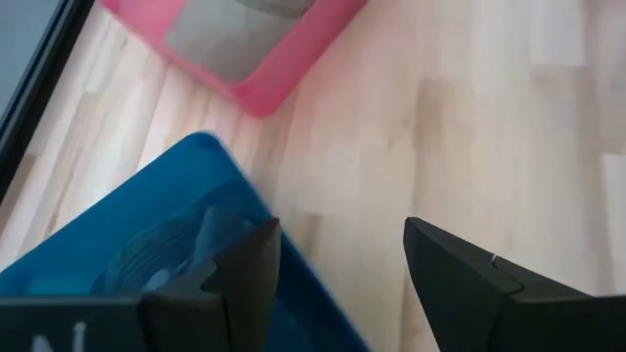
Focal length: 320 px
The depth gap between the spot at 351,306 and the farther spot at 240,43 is 3.9 centimetres.
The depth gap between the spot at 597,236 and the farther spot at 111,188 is 6.7 centimetres.
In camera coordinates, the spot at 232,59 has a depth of 27.4 centimetres.
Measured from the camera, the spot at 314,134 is 28.3 centimetres away.
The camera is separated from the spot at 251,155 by 28.5 centimetres.
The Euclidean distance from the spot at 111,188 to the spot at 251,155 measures 13.7 centimetres.
